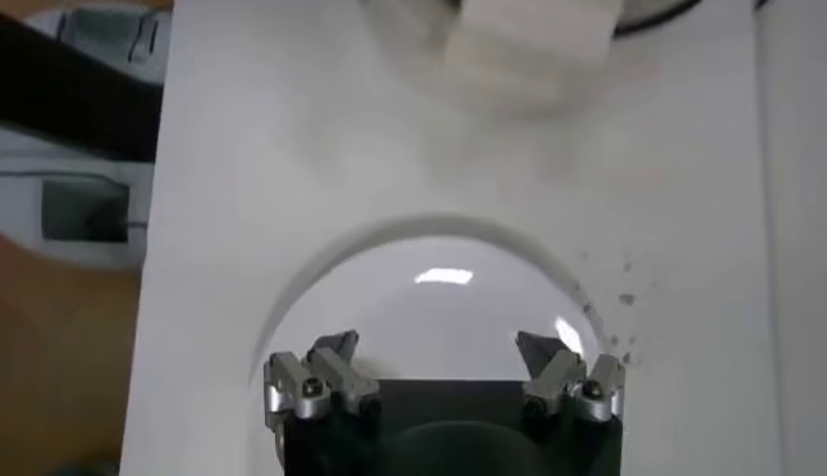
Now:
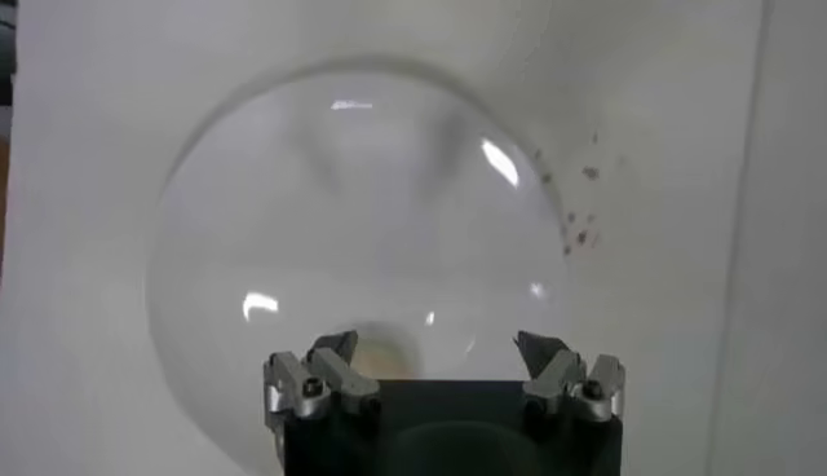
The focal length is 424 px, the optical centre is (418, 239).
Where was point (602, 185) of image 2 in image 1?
[641, 307]
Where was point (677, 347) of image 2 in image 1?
[739, 464]
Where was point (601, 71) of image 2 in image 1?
[625, 207]
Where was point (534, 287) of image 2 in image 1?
hidden
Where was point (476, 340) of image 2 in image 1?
hidden
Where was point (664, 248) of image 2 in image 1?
[708, 364]
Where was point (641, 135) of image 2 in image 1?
[670, 259]
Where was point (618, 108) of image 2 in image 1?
[645, 237]
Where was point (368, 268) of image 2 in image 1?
hidden
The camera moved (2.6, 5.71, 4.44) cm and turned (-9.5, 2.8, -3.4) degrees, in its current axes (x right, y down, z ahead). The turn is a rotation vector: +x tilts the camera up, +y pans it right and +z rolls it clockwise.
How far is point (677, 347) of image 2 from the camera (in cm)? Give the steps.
In image 1: (739, 464)
Lens distortion: small
Without the rotation = (739, 464) rotated by (9.5, -2.8, 3.4) degrees = (676, 391)
Disparity in y = 391 - 347 = 44 px
Pixels from centre = 391 - 239 = 152 px
Depth = (focal length × move down - pixels from centre × move ahead) / disparity = (424 × 5.71 - 152 × 4.44) / 44 = (2421.04 - 674.88) / 44 = 1746.16 / 44 = 39.7 cm
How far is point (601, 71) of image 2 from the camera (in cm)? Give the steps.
In image 1: (625, 207)
Lens distortion: small
Without the rotation = (625, 207) rotated by (9.5, -2.8, 3.4) degrees = (608, 148)
Disparity in y = 148 - 71 = 77 px
Pixels from centre = 148 - 239 = -91 px
Depth = (focal length × move down - pixels from centre × move ahead) / disparity = (424 × 5.71 - (-91) × 4.44) / 77 = (2421.04 - (-404.04)) / 77 = 2825.08 / 77 = 36.7 cm
